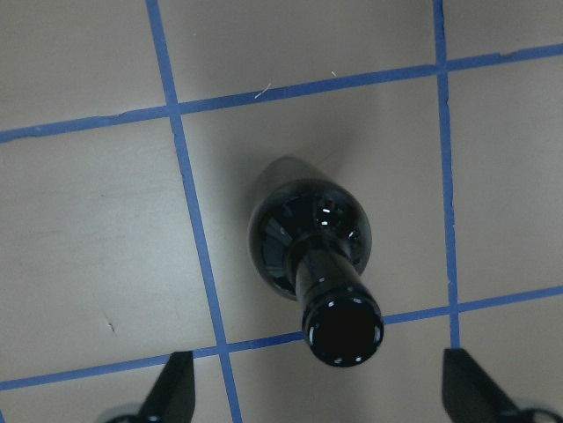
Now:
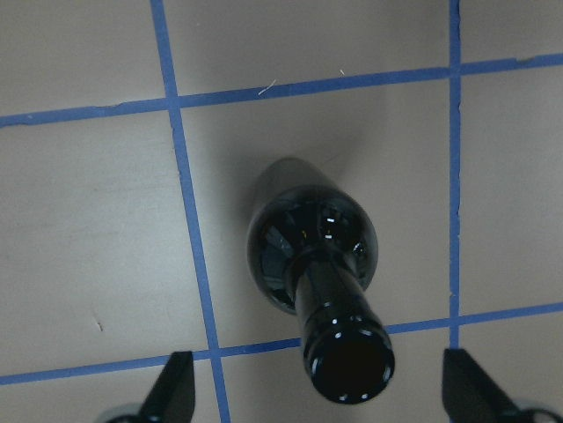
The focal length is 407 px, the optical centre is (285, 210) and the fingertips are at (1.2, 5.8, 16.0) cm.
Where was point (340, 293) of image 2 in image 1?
[334, 271]
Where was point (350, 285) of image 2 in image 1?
[344, 265]
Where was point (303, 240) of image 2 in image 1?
[299, 227]
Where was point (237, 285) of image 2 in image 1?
[243, 282]
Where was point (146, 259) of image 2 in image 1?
[153, 260]
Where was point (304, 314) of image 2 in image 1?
[302, 291]
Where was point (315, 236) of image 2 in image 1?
[311, 224]
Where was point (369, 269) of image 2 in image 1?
[364, 255]
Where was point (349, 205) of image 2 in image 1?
[343, 196]
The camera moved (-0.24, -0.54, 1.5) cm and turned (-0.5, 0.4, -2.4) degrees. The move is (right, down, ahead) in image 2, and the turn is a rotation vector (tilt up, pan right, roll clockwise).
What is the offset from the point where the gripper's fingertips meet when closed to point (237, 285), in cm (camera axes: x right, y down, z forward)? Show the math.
Match in image 1: (243, 282)
Lens distortion: small
With the camera's turn undone = (243, 282) rotated by (0.5, -0.4, 2.4) degrees = (237, 277)
Parallax in y = 277 - 285 = -8 px, too small to triangulate
Depth by eye ≈ 38.4 cm
Right of the camera = (x - centre x) × depth / focal length = (237 - 285) × 38.4 / 407 = -4.5 cm
Down from the camera = (y - centre y) × depth / focal length = (285 - 210) × 38.4 / 407 = 7.1 cm
From the fingertips = (right, down, depth) - fingertips = (-4.5, 7.1, 38.4) - (1.2, 5.8, 16.0) = (-5.7, 1.3, 22.4) cm
Between the fingers? no
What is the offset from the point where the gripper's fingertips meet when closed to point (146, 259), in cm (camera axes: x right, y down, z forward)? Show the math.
Match in image 1: (153, 260)
Lens distortion: small
With the camera's turn undone = (153, 260) rotated by (0.5, -0.4, 2.4) degrees = (148, 251)
Parallax in y = 251 - 259 = -8 px, too small to triangulate
Depth by eye ≈ 37.2 cm
Right of the camera = (x - centre x) × depth / focal length = (146 - 285) × 37.2 / 407 = -12.7 cm
Down from the camera = (y - centre y) × depth / focal length = (259 - 210) × 37.2 / 407 = 4.5 cm
From the fingertips = (right, down, depth) - fingertips = (-12.7, 4.5, 37.2) - (1.2, 5.8, 16.0) = (-13.9, -1.3, 21.2) cm
Between the fingers? no
